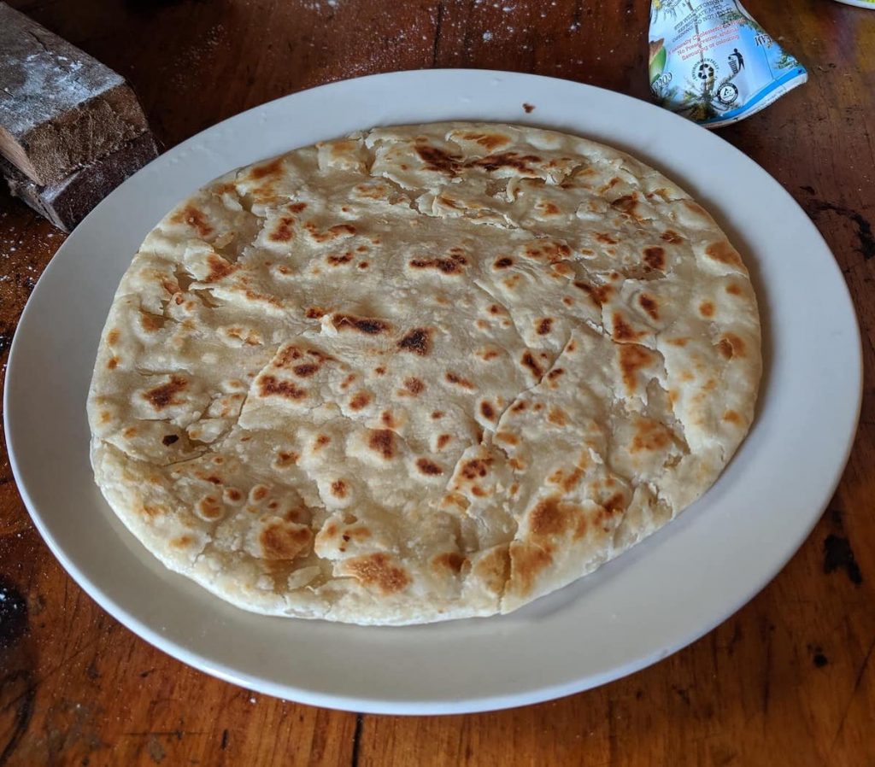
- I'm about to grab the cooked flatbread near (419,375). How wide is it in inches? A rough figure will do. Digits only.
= 8
